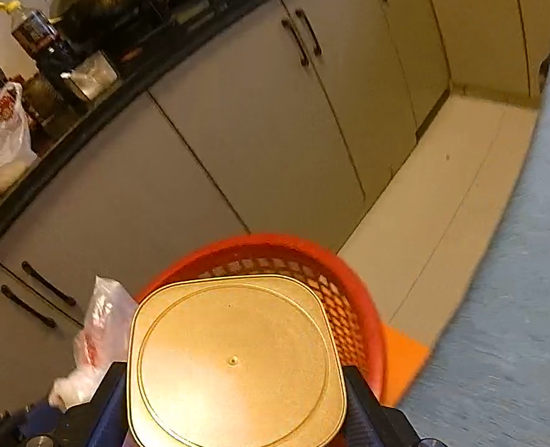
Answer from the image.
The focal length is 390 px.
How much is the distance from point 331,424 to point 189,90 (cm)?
69 cm
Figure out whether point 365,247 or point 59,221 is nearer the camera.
point 59,221
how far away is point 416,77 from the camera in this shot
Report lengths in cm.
124 cm
